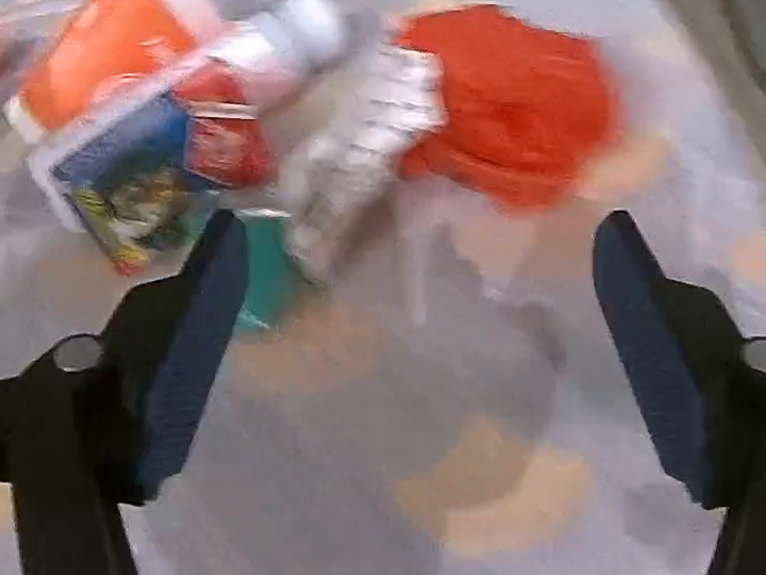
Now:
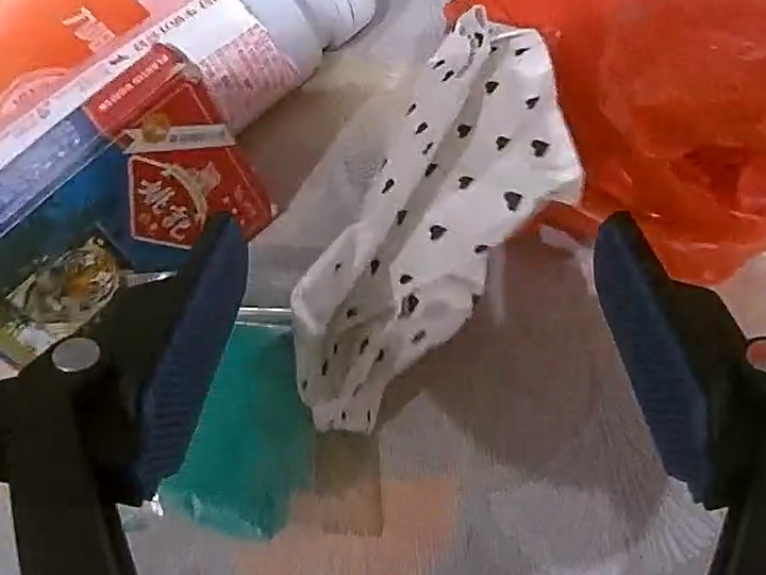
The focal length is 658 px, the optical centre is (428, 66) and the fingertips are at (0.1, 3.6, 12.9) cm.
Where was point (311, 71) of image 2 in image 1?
[303, 84]
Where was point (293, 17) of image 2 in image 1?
[293, 50]
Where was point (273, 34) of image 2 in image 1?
[281, 58]
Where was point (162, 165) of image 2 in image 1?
[212, 126]
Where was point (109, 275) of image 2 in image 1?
[173, 193]
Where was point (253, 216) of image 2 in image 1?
[265, 170]
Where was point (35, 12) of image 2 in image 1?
[123, 35]
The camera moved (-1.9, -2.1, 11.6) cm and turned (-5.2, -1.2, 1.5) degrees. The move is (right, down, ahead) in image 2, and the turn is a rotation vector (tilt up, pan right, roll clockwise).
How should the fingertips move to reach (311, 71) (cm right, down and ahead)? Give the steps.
In image 1: (303, 84)
Lens distortion: small
Without the rotation = (303, 84) rotated by (5.2, 1.2, -1.5) degrees = (317, 27)
Shift in y = 27 - 71 = -44 px
Pixels from centre = 27 - 66 = -39 px
Depth = (focal length · move down - pixels from centre · move ahead) / shift = (658 · (-2.1) - (-39) · 11.6) / (-44) = (-1381.8 - (-452.4)) / (-44) = -929.4 / (-44) = 21.1 cm
Right of the camera = (x - centre x) · depth / focal length = (311 - 428) · 21.1 / 658 = -3.8 cm
Down from the camera = (y - centre y) · depth / focal length = (71 - 66) · 21.1 / 658 = 0.2 cm
Offset = (right, down, depth) - fingertips = (-3.8, 0.2, 21.1) - (0.1, 3.6, 12.9) = (-3.9, -3.4, 8.2) cm
Between the fingers? no
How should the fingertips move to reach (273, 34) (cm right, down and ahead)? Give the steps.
In image 1: (281, 58)
Lens distortion: small
Without the rotation = (281, 58) rotated by (5.2, 1.2, -1.5) degrees = (294, 2)
Shift in y = 2 - 34 = -32 px
Pixels from centre = 2 - 66 = -64 px
Depth = (focal length · move down - pixels from centre · move ahead) / shift = (658 · (-2.1) - (-64) · 11.6) / (-32) = (-1381.8 - (-742.4)) / (-32) = -639.4 / (-32) = 20.0 cm
Right of the camera = (x - centre x) · depth / focal length = (273 - 428) · 20.0 / 658 = -4.7 cm
Down from the camera = (y - centre y) · depth / focal length = (34 - 66) · 20.0 / 658 = -1.0 cm
Offset = (right, down, depth) - fingertips = (-4.7, -1.0, 20.0) - (0.1, 3.6, 12.9) = (-4.8, -4.6, 7.1) cm
Between the fingers? no
